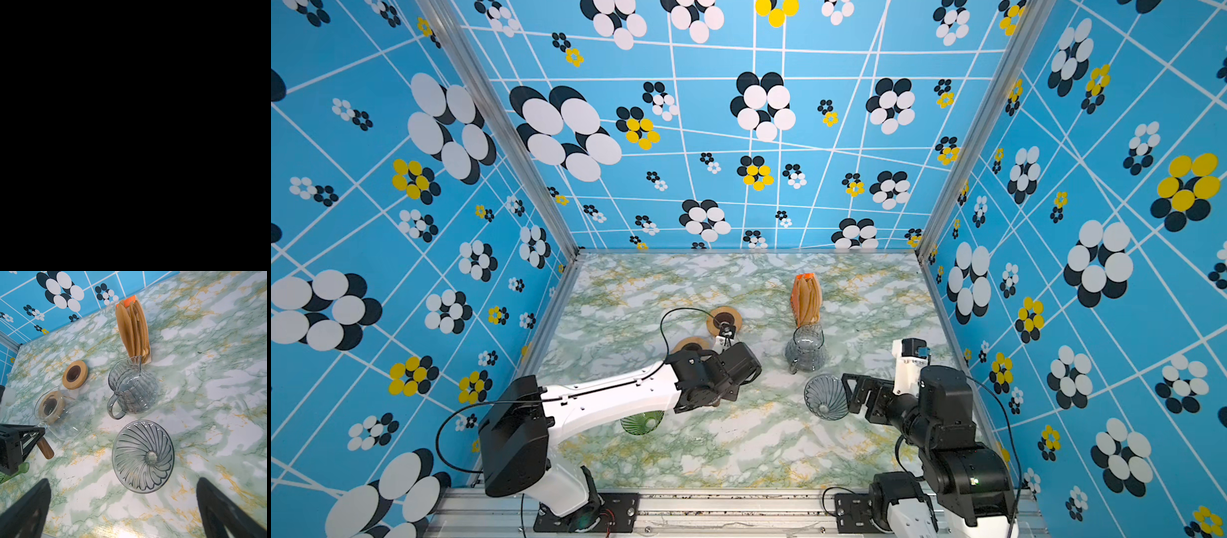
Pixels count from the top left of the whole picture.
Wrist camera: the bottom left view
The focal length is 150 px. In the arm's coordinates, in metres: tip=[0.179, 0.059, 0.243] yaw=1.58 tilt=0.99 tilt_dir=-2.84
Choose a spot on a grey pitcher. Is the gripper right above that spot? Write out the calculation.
Grey pitcher: pixel (133, 391)
Where the gripper would land: (163, 481)
Error right in the image ≈ -0.040 m
Error up in the image ≈ 0.152 m
Image right, in the arm's axes = (cos(yaw), sin(yaw)) = (cos(1.58), sin(1.58)) = (-0.009, 1.000)
Image up, in the arm's axes = (-sin(yaw), cos(yaw)) = (-1.000, -0.009)
Move = error right × image right + error up × image up = -0.040 × (-0.009, 1.000) + 0.152 × (-1.000, -0.009) = (-0.152, -0.041) m
Target = tip + move = (0.179, 0.059) + (-0.152, -0.041) = (0.027, 0.018) m
Length of the move = √((-0.152)² + (-0.041)²) = 0.157 m
Lined up (within 0.02 m)? 0.157 ≥ 0.02, so no
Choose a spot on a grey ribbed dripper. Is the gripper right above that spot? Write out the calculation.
Grey ribbed dripper: pixel (143, 456)
Where the gripper would land: (163, 481)
Error right in the image ≈ -0.046 m
Error up in the image ≈ 0.042 m
Image right, in the arm's axes = (cos(yaw), sin(yaw)) = (cos(1.58), sin(1.58)) = (-0.009, 1.000)
Image up, in the arm's axes = (-sin(yaw), cos(yaw)) = (-1.000, -0.009)
Move = error right × image right + error up × image up = -0.046 × (-0.009, 1.000) + 0.042 × (-1.000, -0.009) = (-0.042, -0.046) m
Target = tip + move = (0.179, 0.059) + (-0.042, -0.046) = (0.137, 0.013) m
Length of the move = √((-0.042)² + (-0.046)²) = 0.062 m
Lined up (within 0.02 m)? 0.062 ≥ 0.02, so no
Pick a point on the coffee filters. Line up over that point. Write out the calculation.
Coffee filters: pixel (133, 329)
Where the gripper would land: (163, 481)
Error right in the image ≈ -0.032 m
Error up in the image ≈ 0.316 m
Image right, in the arm's axes = (cos(yaw), sin(yaw)) = (cos(1.58), sin(1.58)) = (-0.009, 1.000)
Image up, in the arm's axes = (-sin(yaw), cos(yaw)) = (-1.000, -0.009)
Move = error right × image right + error up × image up = -0.032 × (-0.009, 1.000) + 0.316 × (-1.000, -0.009) = (-0.316, -0.035) m
Target = tip + move = (0.179, 0.059) + (-0.316, -0.035) = (-0.137, 0.024) m
Length of the move = √((-0.316)² + (-0.035)²) = 0.318 m
Lined up already (within 0.02 m)? 0.318 ≥ 0.02, so no
